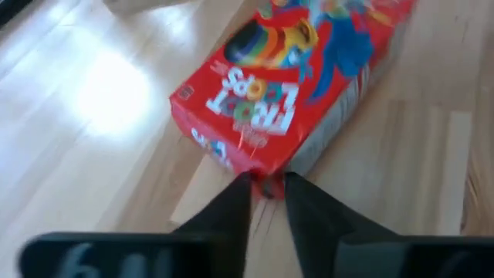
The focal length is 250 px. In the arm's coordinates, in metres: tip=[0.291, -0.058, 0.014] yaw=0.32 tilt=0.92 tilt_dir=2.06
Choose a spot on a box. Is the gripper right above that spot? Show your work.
Box: pixel (265, 103)
Where the gripper would land: (271, 185)
Offset right in the picture ≈ 0.001 m
Offset up in the picture ≈ 0.034 m
Picture right, in the arm's axes = (cos(yaw), sin(yaw)) = (cos(0.32), sin(0.32)) = (0.949, 0.315)
Picture up, in the arm's axes = (-sin(yaw), cos(yaw)) = (-0.315, 0.949)
Move = offset right × picture right + offset up × picture up = 0.001 × (0.949, 0.315) + 0.034 × (-0.315, 0.949) = (-0.010, 0.033) m
Target = tip + move = (0.291, -0.058) + (-0.010, 0.033) = (0.281, -0.025) m
Distance to move = √((-0.010)² + 0.033²) = 0.034 m
Lined up (within 0.02 m)? 0.034 ≥ 0.02, so no
